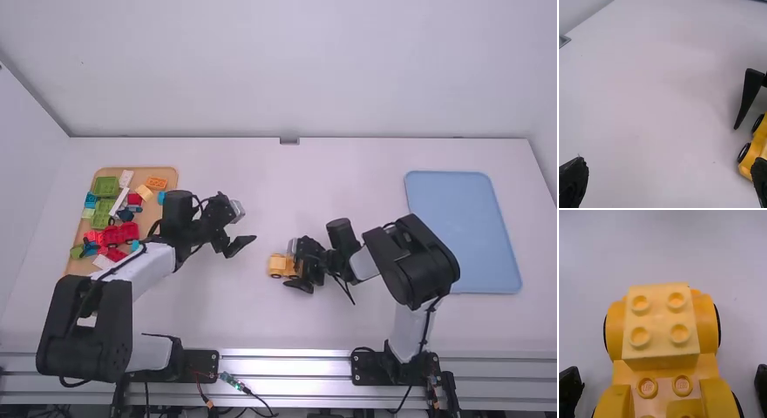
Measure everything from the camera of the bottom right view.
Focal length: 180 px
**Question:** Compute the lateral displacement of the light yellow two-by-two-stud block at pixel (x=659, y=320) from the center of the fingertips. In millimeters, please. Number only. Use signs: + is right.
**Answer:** -4

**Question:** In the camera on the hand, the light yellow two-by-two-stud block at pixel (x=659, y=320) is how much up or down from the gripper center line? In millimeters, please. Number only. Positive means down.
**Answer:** -34

